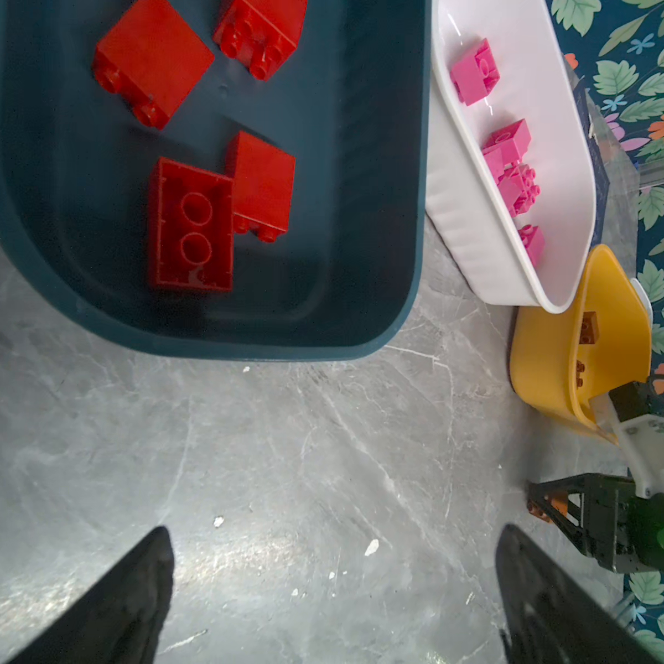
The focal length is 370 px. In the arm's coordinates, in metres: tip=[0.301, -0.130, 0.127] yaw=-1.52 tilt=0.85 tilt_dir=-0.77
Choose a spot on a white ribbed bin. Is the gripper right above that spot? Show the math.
White ribbed bin: at (532, 93)
Going straight down, the gripper lands at: (198, 458)
Gap right in the image ~ 0.263 m
Gap up in the image ~ 0.263 m
Image right, in the arm's axes = (cos(yaw), sin(yaw)) = (cos(-1.52), sin(-1.52)) = (0.051, -0.999)
Image up, in the arm's axes = (-sin(yaw), cos(yaw)) = (0.999, 0.051)
Move = gap right * image right + gap up * image up = 0.263 * (0.051, -0.999) + 0.263 * (0.999, 0.051) = (0.276, -0.249) m
New position = tip + move = (0.301, -0.130) + (0.276, -0.249) = (0.577, -0.379) m
Distance to move = sqrt(0.276**2 + (-0.249)**2) = 0.372 m
Lined up (within 0.02 m)? 0.372 >= 0.02, so no
